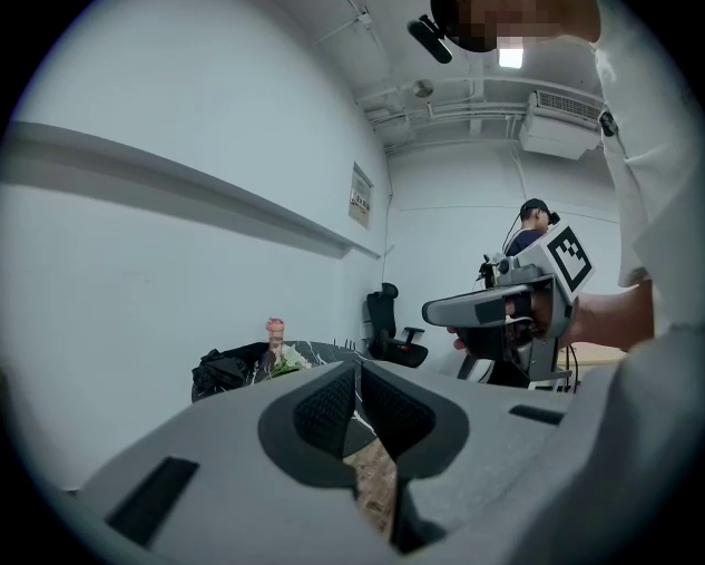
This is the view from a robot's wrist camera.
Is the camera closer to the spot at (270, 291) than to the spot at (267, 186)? no
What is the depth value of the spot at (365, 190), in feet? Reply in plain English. As far as I can tell, the spot at (365, 190) is 5.4 ft from the camera.
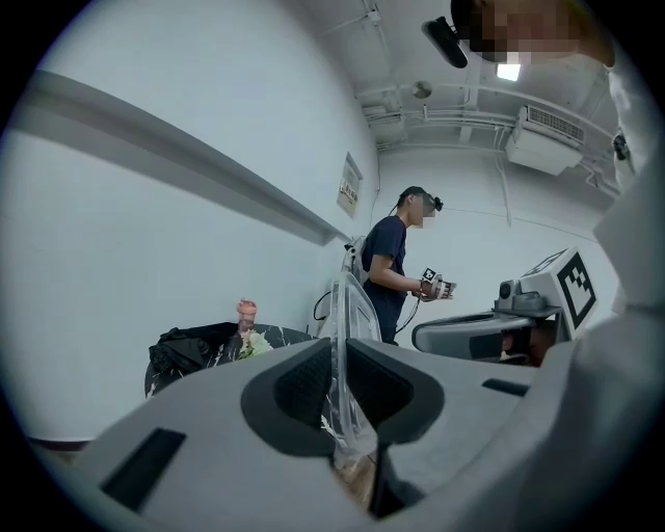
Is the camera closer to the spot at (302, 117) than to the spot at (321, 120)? yes
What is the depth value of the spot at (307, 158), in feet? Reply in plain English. As far as I can tell, the spot at (307, 158) is 2.8 ft from the camera.
